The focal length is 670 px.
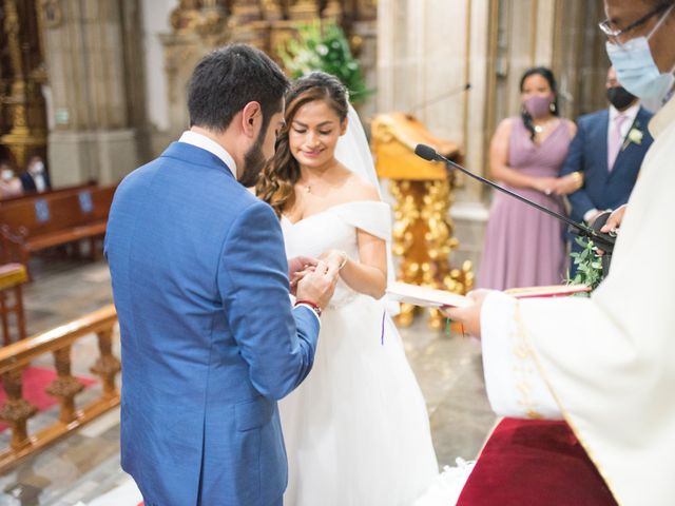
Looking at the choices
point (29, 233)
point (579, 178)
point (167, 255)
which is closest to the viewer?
point (167, 255)

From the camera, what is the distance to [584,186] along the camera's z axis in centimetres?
412

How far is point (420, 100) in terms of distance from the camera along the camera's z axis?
18.2 feet

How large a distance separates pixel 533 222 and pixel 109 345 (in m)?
2.83

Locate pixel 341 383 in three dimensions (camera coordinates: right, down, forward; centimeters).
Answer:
(1, 50, 256)

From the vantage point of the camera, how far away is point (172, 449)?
5.60 feet

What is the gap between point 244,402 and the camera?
1651 mm

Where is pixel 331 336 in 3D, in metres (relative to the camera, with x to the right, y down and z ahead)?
(-0.02, 0.32, 2.55)

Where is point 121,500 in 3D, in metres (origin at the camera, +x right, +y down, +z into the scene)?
(-0.99, 1.13, 3.08)

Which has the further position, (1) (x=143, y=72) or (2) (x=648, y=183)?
(1) (x=143, y=72)

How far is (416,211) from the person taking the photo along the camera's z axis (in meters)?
5.29

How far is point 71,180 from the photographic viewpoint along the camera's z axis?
11.0 metres

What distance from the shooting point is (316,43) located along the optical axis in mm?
7332

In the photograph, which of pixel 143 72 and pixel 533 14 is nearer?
pixel 533 14

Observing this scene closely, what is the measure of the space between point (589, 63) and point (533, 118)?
279 centimetres

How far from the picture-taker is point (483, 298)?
162cm

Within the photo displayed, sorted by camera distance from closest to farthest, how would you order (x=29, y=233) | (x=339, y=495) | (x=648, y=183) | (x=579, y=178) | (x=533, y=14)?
(x=648, y=183), (x=339, y=495), (x=579, y=178), (x=533, y=14), (x=29, y=233)

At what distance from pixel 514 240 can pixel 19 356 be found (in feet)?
9.99

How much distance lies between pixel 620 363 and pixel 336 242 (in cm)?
135

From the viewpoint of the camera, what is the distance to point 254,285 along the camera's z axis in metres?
1.51

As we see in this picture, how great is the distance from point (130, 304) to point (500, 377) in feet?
3.01

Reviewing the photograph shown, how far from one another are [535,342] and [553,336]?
5 cm

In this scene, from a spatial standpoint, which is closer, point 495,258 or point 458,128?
point 495,258
